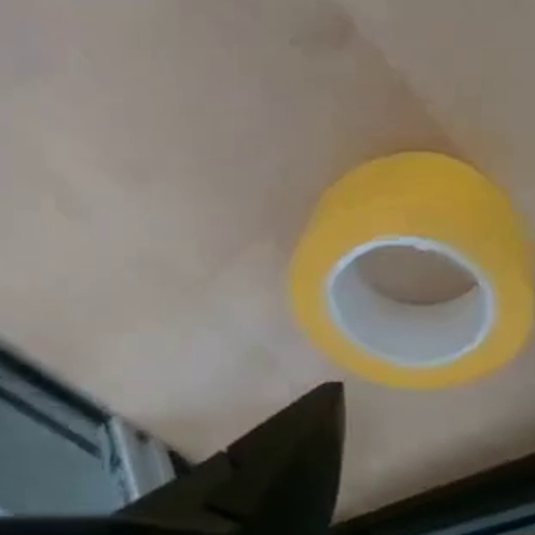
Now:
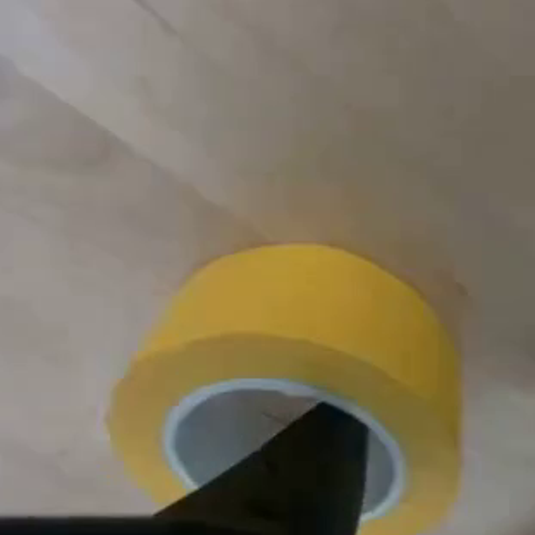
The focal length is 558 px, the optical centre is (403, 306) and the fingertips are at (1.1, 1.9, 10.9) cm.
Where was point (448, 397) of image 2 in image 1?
[528, 259]
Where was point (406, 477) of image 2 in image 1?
[494, 317]
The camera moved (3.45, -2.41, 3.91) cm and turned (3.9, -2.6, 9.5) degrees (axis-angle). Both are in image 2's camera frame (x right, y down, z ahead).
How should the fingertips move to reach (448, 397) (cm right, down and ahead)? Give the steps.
Same point in image 1: (528, 259)
Lens distortion: small
Corrected for the turn = (528, 259) rotated by (-3.9, 2.6, -9.5) degrees = (548, 274)
Parallax in y = 274 - 397 = -123 px
Pixels from centre = 274 - 306 = -32 px
Depth = (focal length * move down - pixels from centre * move ahead) / parallax = (558 * (-2.41) - (-32) * 3.91) / (-123) = (-1344.78 - (-125.12)) / (-123) = -1219.66 / (-123) = 9.9 cm
Right of the camera = (x - centre x) * depth / focal length = (448 - 403) * 9.9 / 558 = 0.8 cm
Down from the camera = (y - centre y) * depth / focal length = (397 - 306) * 9.9 / 558 = 1.6 cm
From the fingertips = (right, down, depth) - fingertips = (0.8, 1.6, 9.9) - (1.1, 1.9, 10.9) = (-0.3, -0.3, -1.0) cm
Between the fingers? yes
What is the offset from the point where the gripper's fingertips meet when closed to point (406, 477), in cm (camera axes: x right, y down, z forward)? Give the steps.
Same point in image 1: (494, 317)
Lens distortion: small
Corrected for the turn = (494, 317) rotated by (-3.9, 2.6, -9.5) degrees = (524, 338)
Parallax in y = 338 - 477 = -139 px
Pixels from centre = 338 - 306 = 32 px
Depth = (focal length * move down - pixels from centre * move ahead) / parallax = (558 * (-2.41) - 32 * 3.91) / (-139) = (-1344.78 - 125.12) / (-139) = -1469.9 / (-139) = 10.6 cm
Right of the camera = (x - centre x) * depth / focal length = (406 - 403) * 10.6 / 558 = 0.1 cm
Down from the camera = (y - centre y) * depth / focal length = (477 - 306) * 10.6 / 558 = 3.2 cm
From the fingertips = (right, down, depth) - fingertips = (0.1, 3.2, 10.6) - (1.1, 1.9, 10.9) = (-1.0, 1.3, -0.3) cm
Between the fingers? maybe
